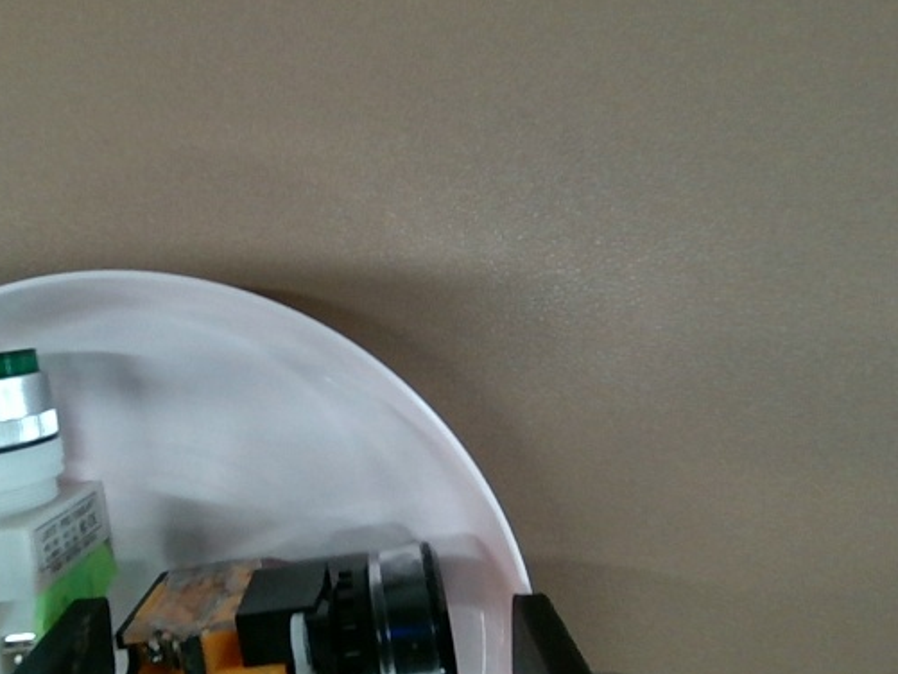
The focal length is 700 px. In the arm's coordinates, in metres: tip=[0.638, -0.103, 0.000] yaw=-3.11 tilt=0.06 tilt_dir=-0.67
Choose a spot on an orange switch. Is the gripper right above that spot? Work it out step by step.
Orange switch: at (289, 653)
Spot straight below the gripper: (311, 610)
Gap right in the picture ~ -0.002 m
Gap up in the picture ~ 0.002 m
Picture right, in the arm's axes = (cos(yaw), sin(yaw)) = (cos(-3.11), sin(-3.11)) = (-1.000, -0.032)
Picture up, in the arm's axes = (-sin(yaw), cos(yaw)) = (0.032, -1.000)
Move = gap right * picture right + gap up * picture up = -0.002 * (-1.000, -0.032) + 0.002 * (0.032, -1.000) = (0.002, -0.002) m
New position = tip + move = (0.638, -0.103) + (0.002, -0.002) = (0.640, -0.105) m
Distance to move = sqrt(0.002**2 + (-0.002)**2) = 0.003 m
Lined up (within 0.02 m)? 0.003 < 0.02, so yes
